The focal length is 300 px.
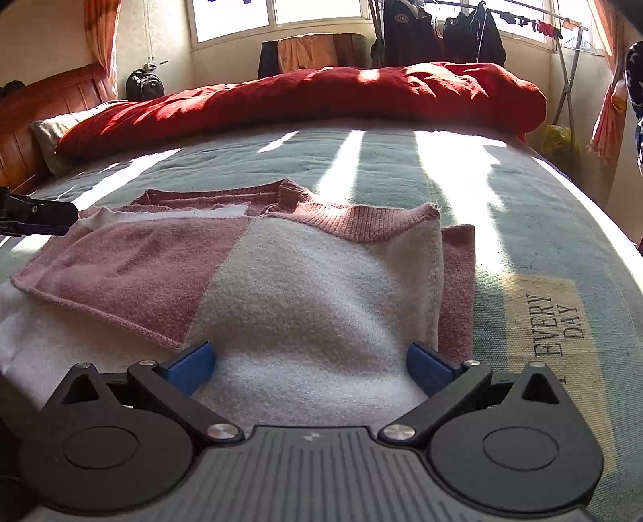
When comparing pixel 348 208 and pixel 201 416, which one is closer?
pixel 201 416

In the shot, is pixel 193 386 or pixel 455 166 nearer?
pixel 193 386

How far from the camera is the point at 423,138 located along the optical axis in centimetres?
49.6

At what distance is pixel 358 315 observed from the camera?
0.510 feet

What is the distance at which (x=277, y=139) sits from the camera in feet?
1.807

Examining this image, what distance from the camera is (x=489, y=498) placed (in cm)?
3.4

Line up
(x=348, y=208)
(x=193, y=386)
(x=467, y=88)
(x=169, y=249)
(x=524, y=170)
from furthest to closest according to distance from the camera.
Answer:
(x=467, y=88) > (x=524, y=170) > (x=348, y=208) > (x=169, y=249) > (x=193, y=386)

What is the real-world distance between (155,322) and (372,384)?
0.410 ft

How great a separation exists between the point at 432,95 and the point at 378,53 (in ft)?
4.438

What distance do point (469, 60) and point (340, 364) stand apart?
2020mm

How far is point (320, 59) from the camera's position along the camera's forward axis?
144.8 centimetres

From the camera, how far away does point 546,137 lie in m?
1.443

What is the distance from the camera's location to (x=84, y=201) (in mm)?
462

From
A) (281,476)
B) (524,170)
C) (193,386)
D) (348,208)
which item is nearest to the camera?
(281,476)

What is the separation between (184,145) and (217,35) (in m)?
2.261

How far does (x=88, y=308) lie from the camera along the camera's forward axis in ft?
0.552

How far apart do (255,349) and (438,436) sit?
10.3 cm

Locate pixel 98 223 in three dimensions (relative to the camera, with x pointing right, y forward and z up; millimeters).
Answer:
(-258, 295, 65)

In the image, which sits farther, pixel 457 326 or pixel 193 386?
pixel 457 326

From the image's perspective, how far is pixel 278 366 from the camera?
0.438ft

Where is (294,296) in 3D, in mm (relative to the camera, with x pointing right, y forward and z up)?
(-9, 165, -11)

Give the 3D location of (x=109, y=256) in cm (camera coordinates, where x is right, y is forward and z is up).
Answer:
(-17.4, 21.8, 1.7)

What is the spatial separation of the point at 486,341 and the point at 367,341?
3.00 inches
